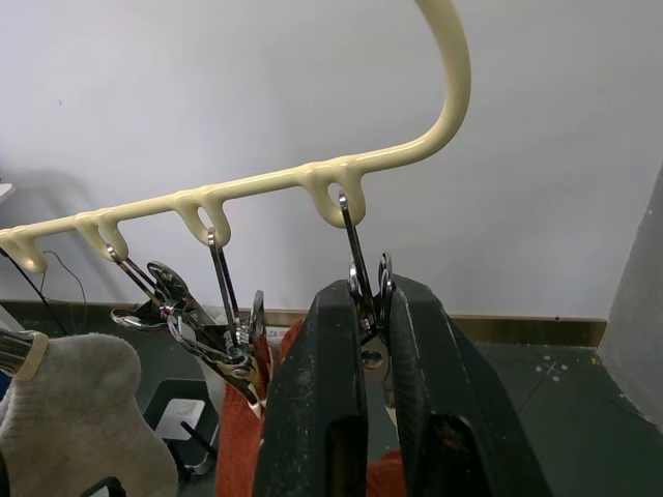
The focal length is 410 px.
If I'm looking through this camera, how far away is pixel [473, 364]?
a) 30 centimetres
b) 7 centimetres
c) 62 centimetres
d) 15 centimetres
-> b)
Estimate depth: pixel [342, 364].
a) 3 centimetres
b) 7 centimetres
-> b)
Depth reading at pixel [604, 340]?
a) 155 centimetres
b) 94 centimetres
c) 257 centimetres
-> b)
which one closer to camera, pixel [454, 327] or pixel [600, 337]?
a) pixel [600, 337]
b) pixel [454, 327]
-> b)
What is the depth value of pixel [478, 355]?
a) 4 centimetres
b) 7 centimetres
c) 13 centimetres
d) 25 centimetres
-> b)
What's the depth of pixel [296, 356] in this frame?
a) 16 centimetres
b) 7 centimetres
-> b)
how far between pixel [600, 337] and pixel [604, 340]
Round it.
-> 2 centimetres.
